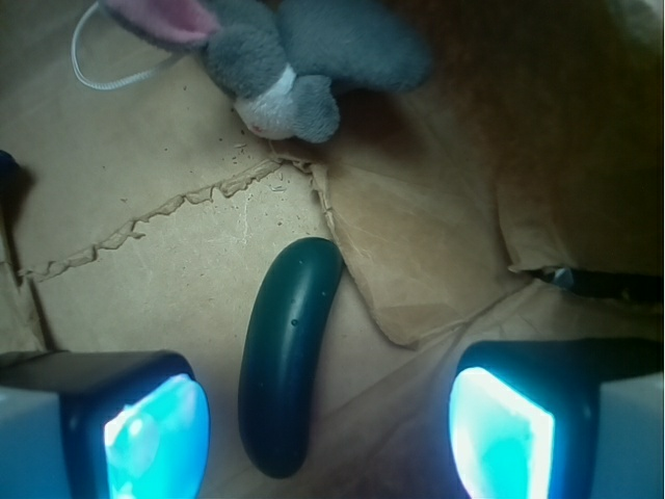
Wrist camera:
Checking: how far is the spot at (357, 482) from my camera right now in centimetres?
approx. 11.1 cm

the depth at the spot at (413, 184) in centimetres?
approx. 12.7 cm

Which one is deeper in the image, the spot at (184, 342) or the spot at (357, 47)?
the spot at (184, 342)

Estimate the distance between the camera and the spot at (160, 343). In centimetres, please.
approx. 11.3 cm

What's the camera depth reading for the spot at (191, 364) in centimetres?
approx. 11.3 cm

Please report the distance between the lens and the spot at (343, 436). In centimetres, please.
approx. 11.2 cm

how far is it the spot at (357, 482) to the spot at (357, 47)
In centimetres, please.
approx. 13.0 cm

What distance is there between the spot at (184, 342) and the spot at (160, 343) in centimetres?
approx. 0.8 cm

